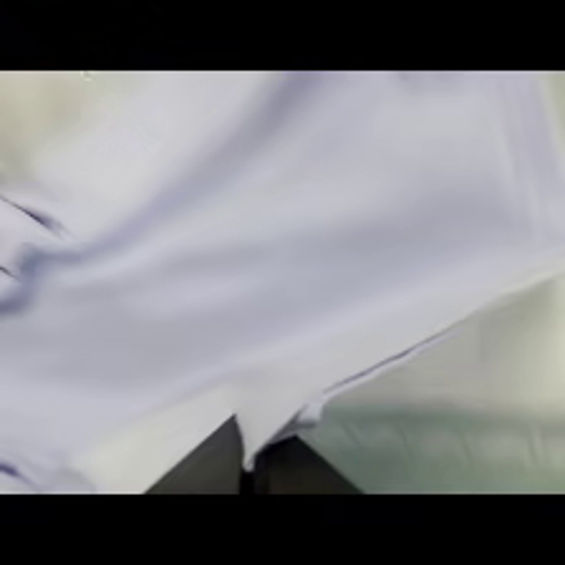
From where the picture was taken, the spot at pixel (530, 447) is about three hundred twelve millimetres away.
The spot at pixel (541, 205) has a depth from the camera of two hundred ninety-six millimetres.
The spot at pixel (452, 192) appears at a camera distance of three hundred twenty-one millimetres.
